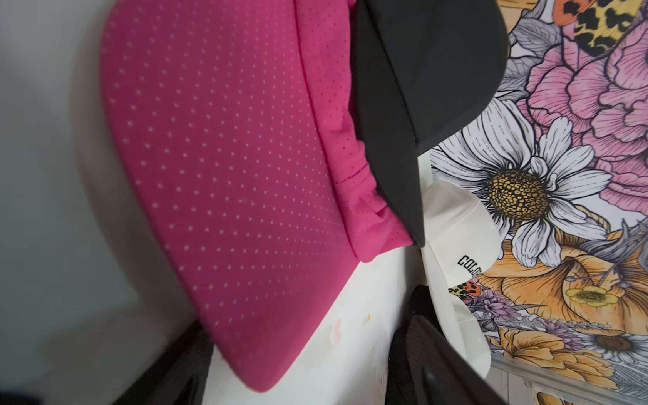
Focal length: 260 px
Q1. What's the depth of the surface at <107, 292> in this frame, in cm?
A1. 6.9 centimeters.

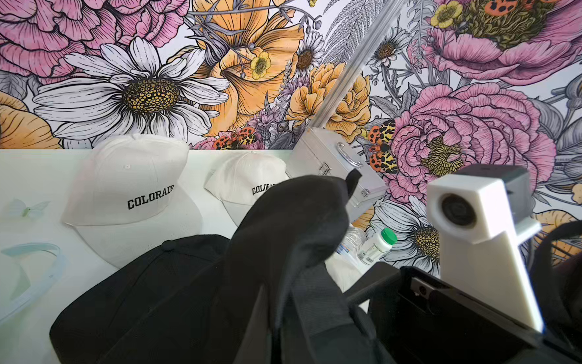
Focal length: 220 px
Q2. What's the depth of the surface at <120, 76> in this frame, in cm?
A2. 37.1 centimeters.

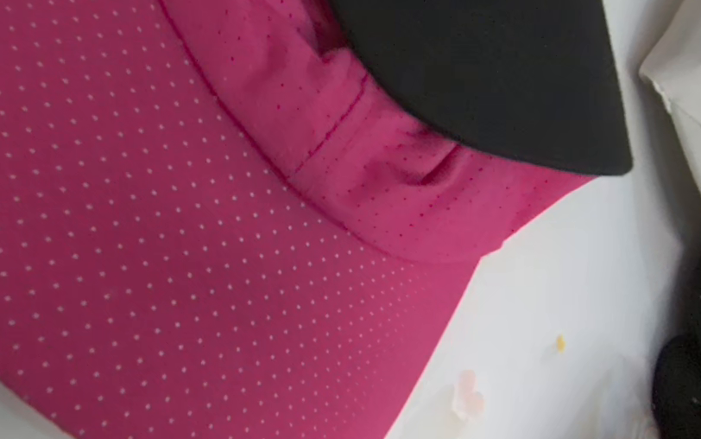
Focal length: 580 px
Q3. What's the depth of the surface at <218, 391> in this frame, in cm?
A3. 13.5 centimeters.

